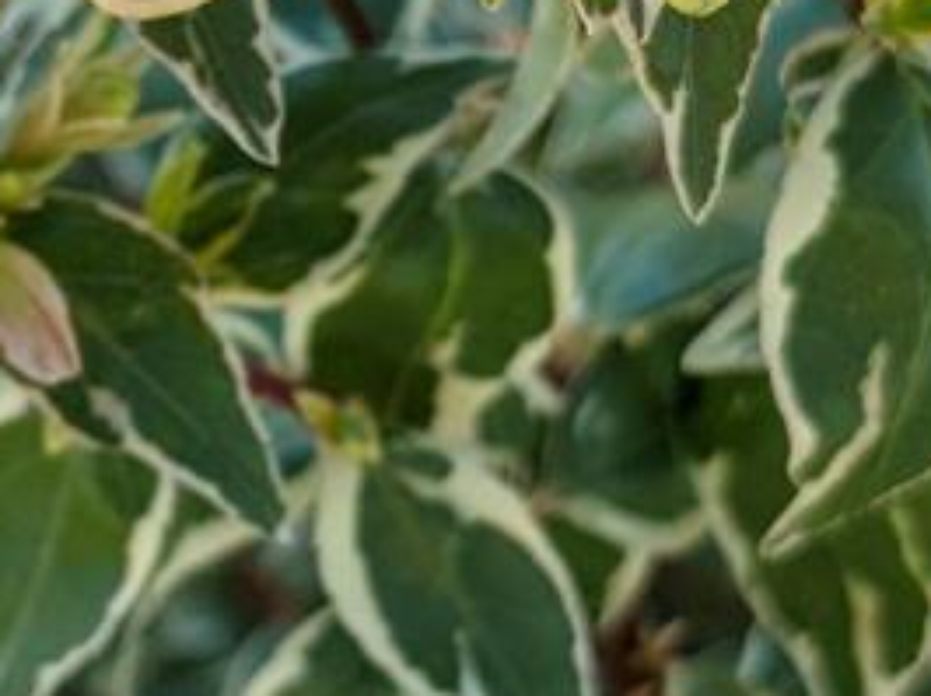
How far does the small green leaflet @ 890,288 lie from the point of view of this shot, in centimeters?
21.9

